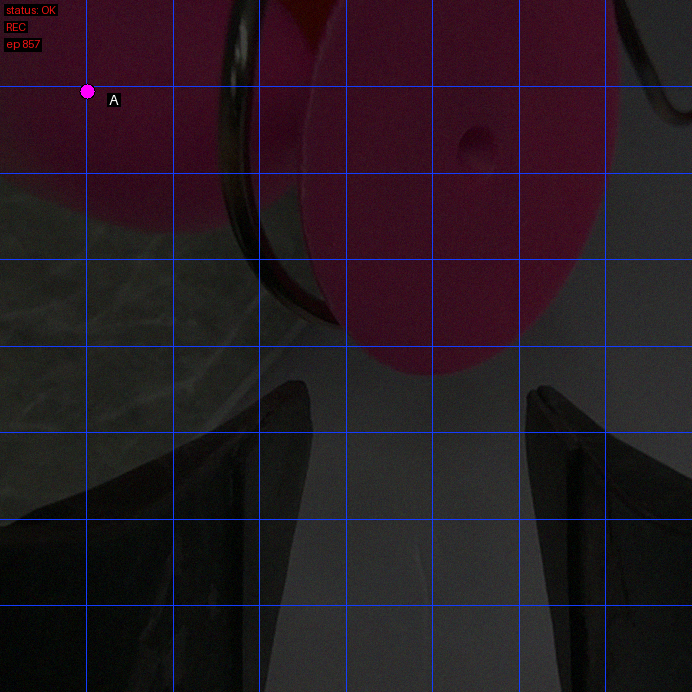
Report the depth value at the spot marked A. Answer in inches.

about 5.6 inches

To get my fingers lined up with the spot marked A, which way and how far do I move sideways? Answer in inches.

left by 3.0 inches

